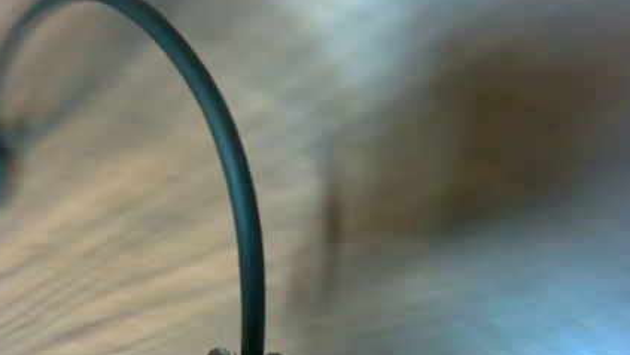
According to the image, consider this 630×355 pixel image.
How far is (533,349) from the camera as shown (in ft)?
0.36

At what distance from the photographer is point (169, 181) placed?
130 mm

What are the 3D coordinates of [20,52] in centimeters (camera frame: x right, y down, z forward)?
(-8.8, -3.7, 13.6)

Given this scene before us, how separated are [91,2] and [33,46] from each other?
27 millimetres

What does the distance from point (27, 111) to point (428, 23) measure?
119 millimetres

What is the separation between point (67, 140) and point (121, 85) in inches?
1.11

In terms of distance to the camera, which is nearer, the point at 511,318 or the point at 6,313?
the point at 511,318

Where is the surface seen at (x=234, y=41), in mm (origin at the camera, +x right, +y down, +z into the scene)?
(-19, -32, 114)

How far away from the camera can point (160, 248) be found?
0.14 meters

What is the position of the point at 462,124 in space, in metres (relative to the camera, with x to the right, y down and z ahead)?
(0.030, -0.011, 0.103)

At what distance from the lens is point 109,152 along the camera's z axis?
5.30 inches

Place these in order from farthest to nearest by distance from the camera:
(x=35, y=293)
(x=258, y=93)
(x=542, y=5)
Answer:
1. (x=35, y=293)
2. (x=258, y=93)
3. (x=542, y=5)

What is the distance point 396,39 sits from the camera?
10.3cm

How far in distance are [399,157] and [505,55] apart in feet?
0.09

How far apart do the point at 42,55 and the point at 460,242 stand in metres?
0.12

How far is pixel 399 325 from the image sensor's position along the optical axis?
11.9cm

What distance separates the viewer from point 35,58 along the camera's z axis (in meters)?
0.14

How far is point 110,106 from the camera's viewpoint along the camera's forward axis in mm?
131

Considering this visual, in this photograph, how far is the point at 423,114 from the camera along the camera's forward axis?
10.5 centimetres

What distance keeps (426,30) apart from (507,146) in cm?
2.8

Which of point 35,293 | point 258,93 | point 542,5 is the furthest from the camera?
point 35,293

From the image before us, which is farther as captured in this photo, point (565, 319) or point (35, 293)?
point (35, 293)

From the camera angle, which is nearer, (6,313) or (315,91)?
(315,91)
